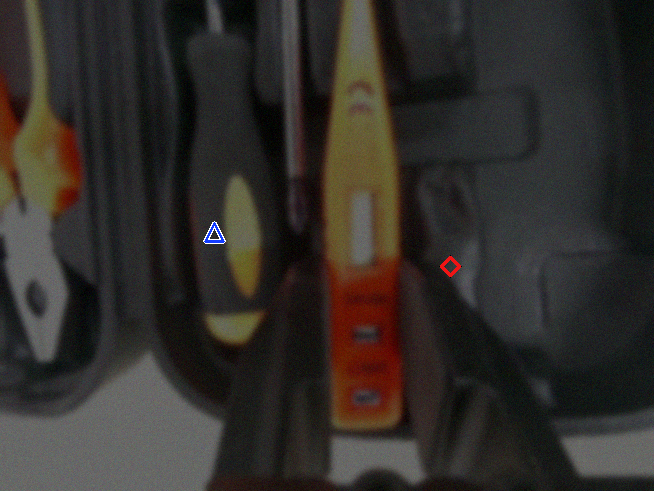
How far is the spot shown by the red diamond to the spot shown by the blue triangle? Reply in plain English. Between the spot shown by the red diamond and the spot shown by the blue triangle, the distance is 63 mm.
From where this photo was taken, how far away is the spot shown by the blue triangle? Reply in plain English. The camera is separated from the spot shown by the blue triangle by 106 mm.
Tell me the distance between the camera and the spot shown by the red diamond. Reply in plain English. The spot shown by the red diamond lies at roughly 108 mm from the camera.
